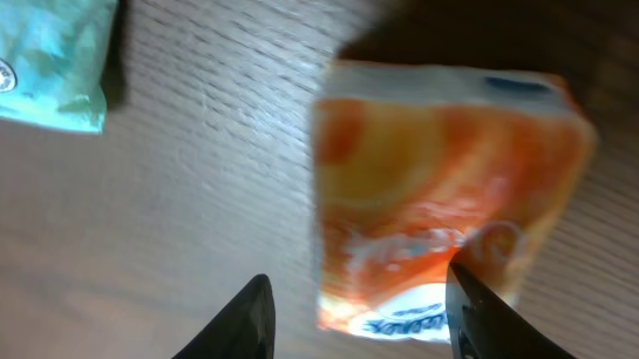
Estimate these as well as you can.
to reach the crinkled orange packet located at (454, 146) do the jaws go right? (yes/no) Yes
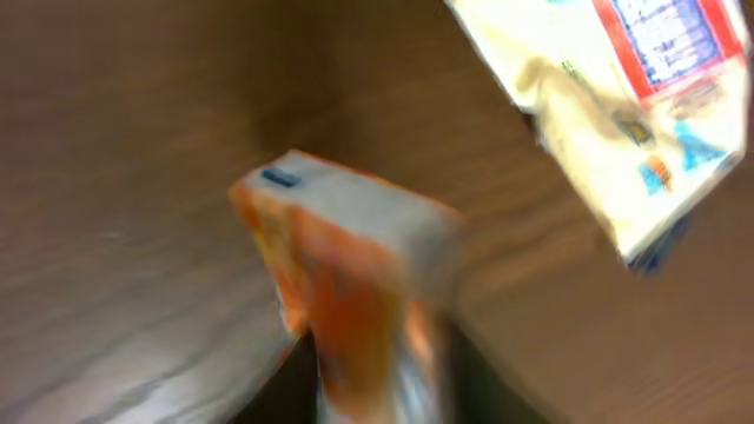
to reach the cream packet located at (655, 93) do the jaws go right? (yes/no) Yes
